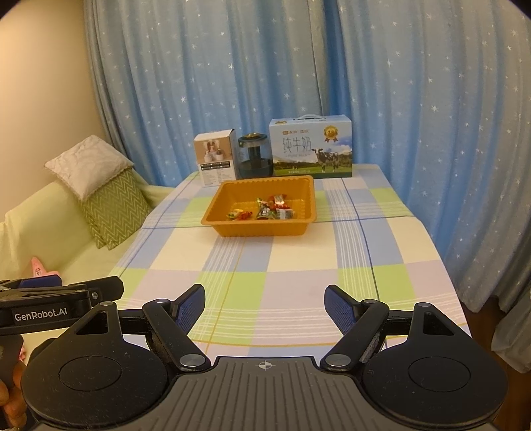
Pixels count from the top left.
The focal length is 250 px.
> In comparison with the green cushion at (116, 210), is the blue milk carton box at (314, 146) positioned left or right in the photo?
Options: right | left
right
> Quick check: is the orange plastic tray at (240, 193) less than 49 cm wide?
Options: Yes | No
Yes
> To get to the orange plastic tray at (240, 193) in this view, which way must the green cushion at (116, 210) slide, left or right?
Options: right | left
right
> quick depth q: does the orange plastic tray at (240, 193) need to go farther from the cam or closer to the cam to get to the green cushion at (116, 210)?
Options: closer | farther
farther
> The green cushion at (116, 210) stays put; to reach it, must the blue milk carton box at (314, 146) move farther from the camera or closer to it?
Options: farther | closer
farther
